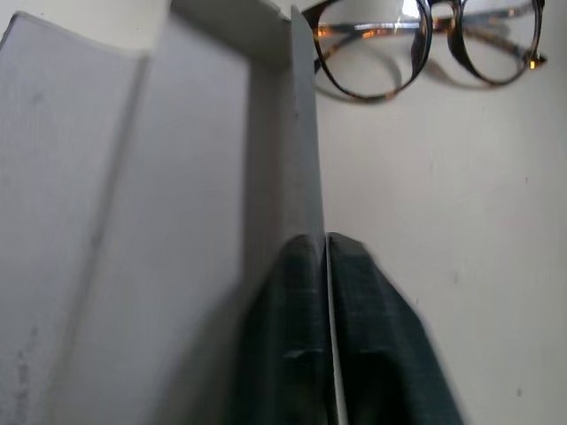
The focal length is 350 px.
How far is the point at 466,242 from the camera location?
0.121 metres

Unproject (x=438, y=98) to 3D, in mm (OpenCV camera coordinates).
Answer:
(64, -48, 144)

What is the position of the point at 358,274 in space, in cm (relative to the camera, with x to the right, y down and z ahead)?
(1.5, 1.2, 7.1)

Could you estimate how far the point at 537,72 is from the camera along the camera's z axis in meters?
0.152

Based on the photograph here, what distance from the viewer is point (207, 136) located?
118 millimetres

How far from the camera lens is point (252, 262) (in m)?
0.098

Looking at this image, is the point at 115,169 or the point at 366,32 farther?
the point at 366,32

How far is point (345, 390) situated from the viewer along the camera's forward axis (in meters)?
0.064

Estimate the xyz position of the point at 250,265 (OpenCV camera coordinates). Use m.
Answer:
(-0.009, 0.014, 0.098)

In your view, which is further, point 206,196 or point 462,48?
point 462,48

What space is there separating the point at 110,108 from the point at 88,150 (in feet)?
0.061

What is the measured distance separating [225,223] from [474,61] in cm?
13.1

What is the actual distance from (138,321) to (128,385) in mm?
15

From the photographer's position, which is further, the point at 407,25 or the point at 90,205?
the point at 407,25

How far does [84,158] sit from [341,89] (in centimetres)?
9.7

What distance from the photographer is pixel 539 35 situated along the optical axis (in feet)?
0.521

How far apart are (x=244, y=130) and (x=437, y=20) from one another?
10.9 cm

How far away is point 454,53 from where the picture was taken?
153 millimetres

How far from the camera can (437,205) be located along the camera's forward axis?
125 mm

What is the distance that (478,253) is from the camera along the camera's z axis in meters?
0.120
